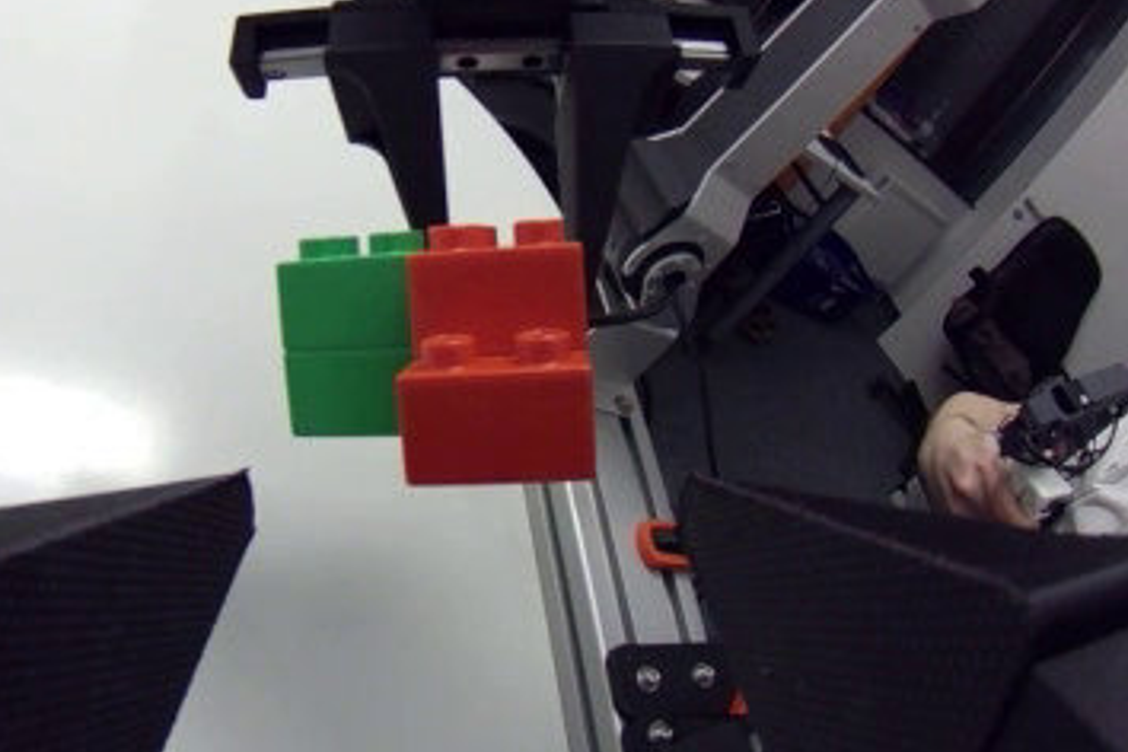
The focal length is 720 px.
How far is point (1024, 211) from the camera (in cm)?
240.1
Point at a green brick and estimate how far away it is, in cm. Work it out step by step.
Location: (342, 377)
Endpoints: (345, 352), (345, 434)
Span in pixels = 434 - 352 = 82 px
Physical span: about 1.8 cm
Distance = focal length * physical span / span in pixels = 720 * 1.8 / 82 = 15.8 cm
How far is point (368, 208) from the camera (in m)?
0.532
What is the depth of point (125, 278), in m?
0.378
